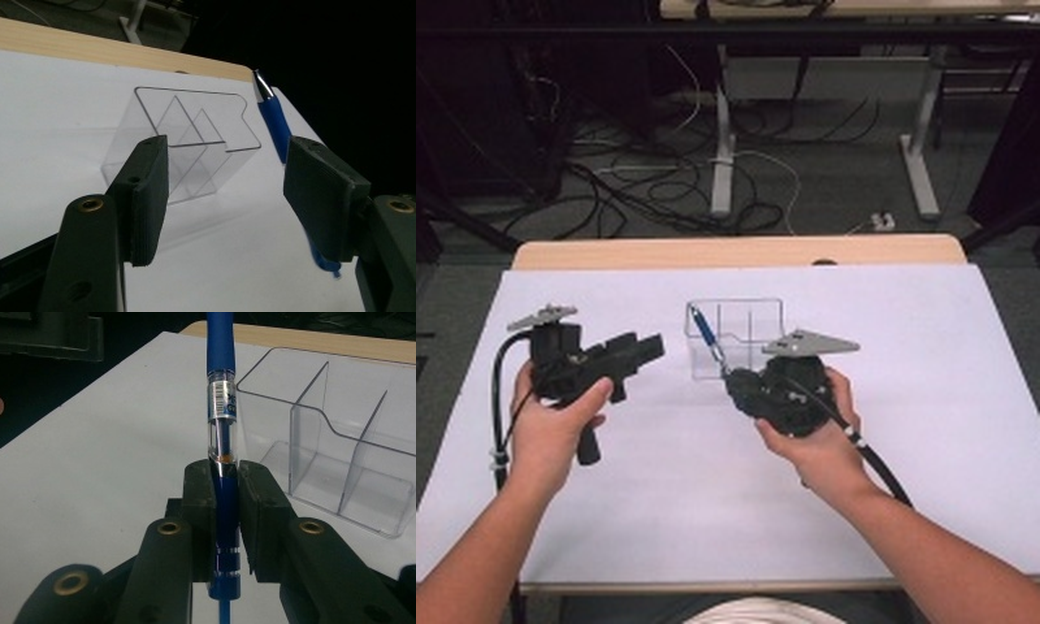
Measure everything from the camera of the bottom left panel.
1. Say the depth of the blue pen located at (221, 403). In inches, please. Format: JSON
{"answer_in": 4}
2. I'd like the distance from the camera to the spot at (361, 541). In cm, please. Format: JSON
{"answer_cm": 21}
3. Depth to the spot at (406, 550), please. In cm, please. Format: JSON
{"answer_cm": 20}
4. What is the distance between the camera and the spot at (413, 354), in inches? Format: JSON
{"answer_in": 15}
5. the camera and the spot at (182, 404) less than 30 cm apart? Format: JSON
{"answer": false}
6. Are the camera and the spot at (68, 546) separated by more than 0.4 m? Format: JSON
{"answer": false}
